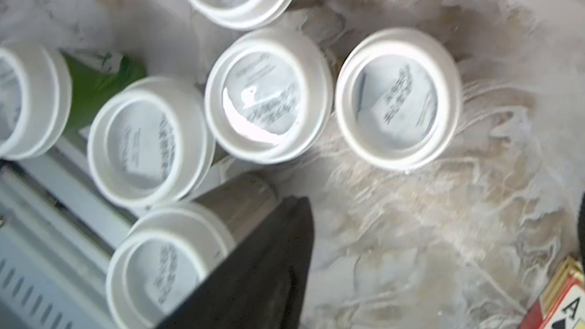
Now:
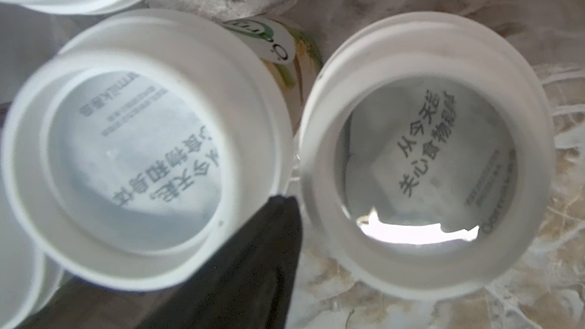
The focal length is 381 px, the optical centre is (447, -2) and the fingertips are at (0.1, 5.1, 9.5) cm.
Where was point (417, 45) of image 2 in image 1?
[393, 39]
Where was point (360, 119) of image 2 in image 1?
[368, 85]
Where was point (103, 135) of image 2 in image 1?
[245, 86]
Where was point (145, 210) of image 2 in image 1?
[259, 126]
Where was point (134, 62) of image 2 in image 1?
[269, 46]
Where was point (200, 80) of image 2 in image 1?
[296, 57]
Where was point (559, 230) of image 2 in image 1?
[500, 198]
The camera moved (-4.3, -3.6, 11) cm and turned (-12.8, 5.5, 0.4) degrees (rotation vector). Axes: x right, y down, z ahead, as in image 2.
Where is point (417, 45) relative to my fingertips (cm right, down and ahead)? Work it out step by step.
Match in image 1: (393, 39)
Lens distortion: small
Corrected for the turn = (393, 39) rotated by (12.8, -5.5, -0.4) degrees = (355, -46)
Parallax in y = -46 - 45 = -91 px
Pixels from centre = -46 - (-2) = -44 px
Depth = (focal length * move down - pixels from centre * move ahead) / parallax = (381 * (-3.6) - (-44) * 11) / (-91) = (-1371.6 - (-484)) / (-91) = -887.6 / (-91) = 9.8 cm
Right of the camera = (x - centre x) * depth / focal length = (417 - 447) * 9.8 / 381 = -0.8 cm
Down from the camera = (y - centre y) * depth / focal length = (45 - (-2)) * 9.8 / 381 = 1.2 cm
From the fingertips = (right, down, depth) - fingertips = (-0.8, 1.2, 9.8) - (0.1, 5.1, 9.5) = (-0.9, -3.9, 0.3) cm
Between the fingers? no
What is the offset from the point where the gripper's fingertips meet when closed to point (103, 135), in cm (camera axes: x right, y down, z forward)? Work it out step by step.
Match in image 1: (245, 86)
Lens distortion: small
Corrected for the turn = (245, 86) rotated by (12.8, -5.5, -0.4) degrees = (202, 3)
Parallax in y = 3 - 135 = -132 px
Pixels from centre = 3 - (-2) = 5 px
Depth = (focal length * move down - pixels from centre * move ahead) / parallax = (381 * (-3.6) - 5 * 11) / (-132) = (-1371.6 - 55) / (-132) = -1426.6 / (-132) = 10.8 cm
Right of the camera: about -9.8 cm
Down from the camera: about 3.6 cm
From the fingertips = (right, down, depth) - fingertips = (-9.8, 3.6, 10.8) - (0.1, 5.1, 9.5) = (-9.9, -1.5, 1.3) cm
Between the fingers? no
